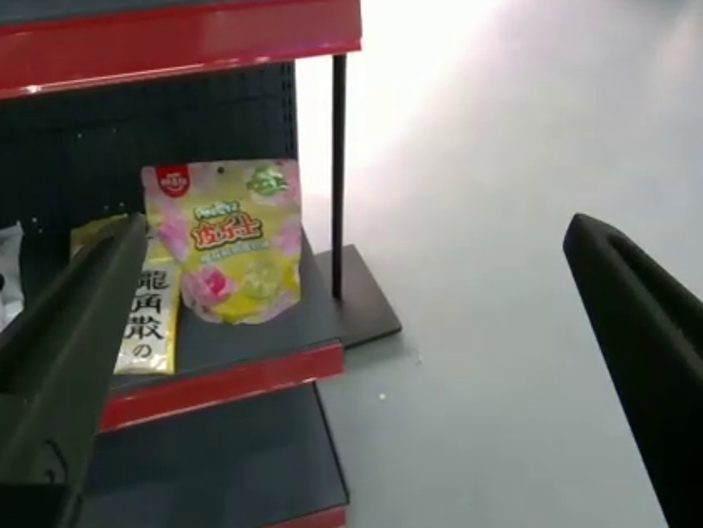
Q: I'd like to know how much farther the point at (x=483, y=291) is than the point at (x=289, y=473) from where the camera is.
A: 46 centimetres
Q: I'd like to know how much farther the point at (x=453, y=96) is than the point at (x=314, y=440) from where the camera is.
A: 102 centimetres
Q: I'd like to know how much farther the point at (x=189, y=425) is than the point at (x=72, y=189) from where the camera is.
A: 28 centimetres
